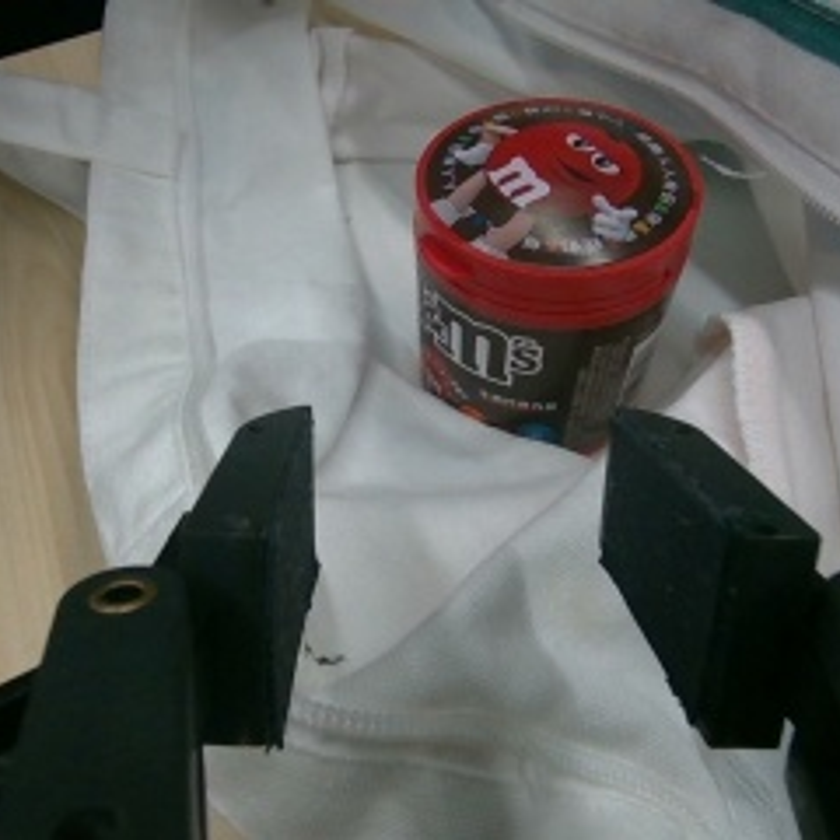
### For someone looking through this camera's viewfinder, is the round tin at (x=558, y=183) on their right or left?
Right

### The round tin at (x=558, y=183) gets reached by a sideways scan starting at the image centre if the scan goes which way, left or right?
Right

